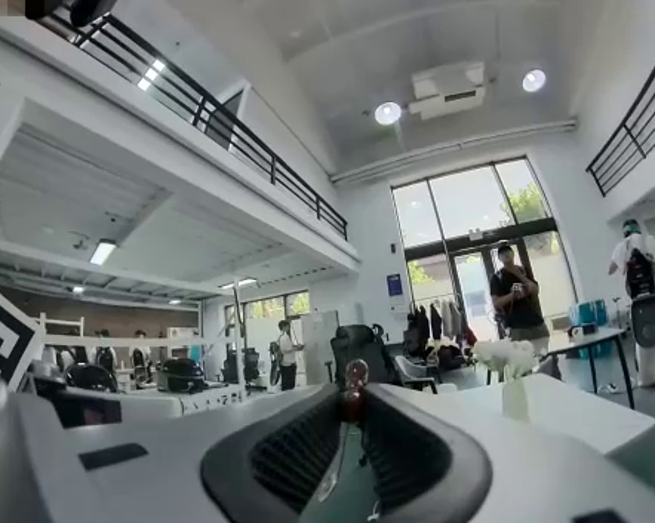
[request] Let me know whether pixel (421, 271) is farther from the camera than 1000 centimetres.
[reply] No.
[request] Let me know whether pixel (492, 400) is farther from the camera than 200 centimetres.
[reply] No.
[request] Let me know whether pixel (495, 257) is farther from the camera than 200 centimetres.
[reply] Yes.
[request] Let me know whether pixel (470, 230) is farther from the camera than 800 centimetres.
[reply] No.
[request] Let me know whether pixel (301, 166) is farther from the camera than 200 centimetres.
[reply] Yes.
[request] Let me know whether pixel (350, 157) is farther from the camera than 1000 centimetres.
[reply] No.
